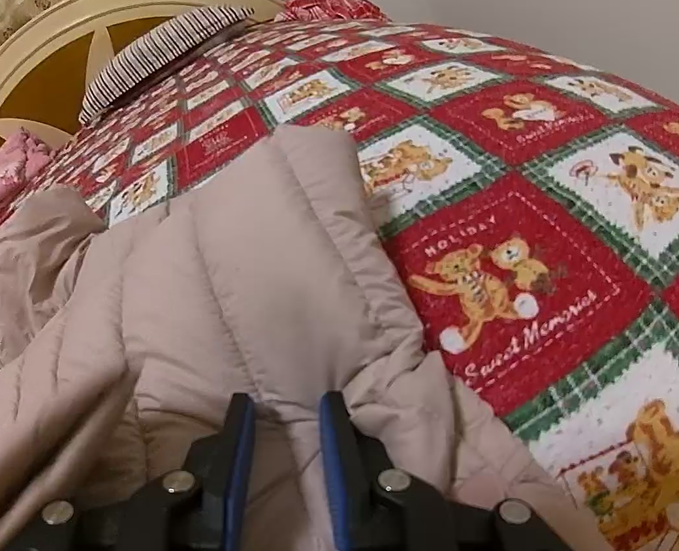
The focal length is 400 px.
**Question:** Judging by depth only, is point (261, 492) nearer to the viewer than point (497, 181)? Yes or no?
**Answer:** Yes.

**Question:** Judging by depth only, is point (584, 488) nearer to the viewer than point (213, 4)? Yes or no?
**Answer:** Yes.

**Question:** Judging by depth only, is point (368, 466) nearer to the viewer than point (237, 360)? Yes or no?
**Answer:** Yes.

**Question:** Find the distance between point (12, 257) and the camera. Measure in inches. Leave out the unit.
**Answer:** 8.3

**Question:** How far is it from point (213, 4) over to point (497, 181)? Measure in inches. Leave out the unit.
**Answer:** 60.6

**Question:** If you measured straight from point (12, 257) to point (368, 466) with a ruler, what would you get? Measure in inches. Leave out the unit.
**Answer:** 10.8

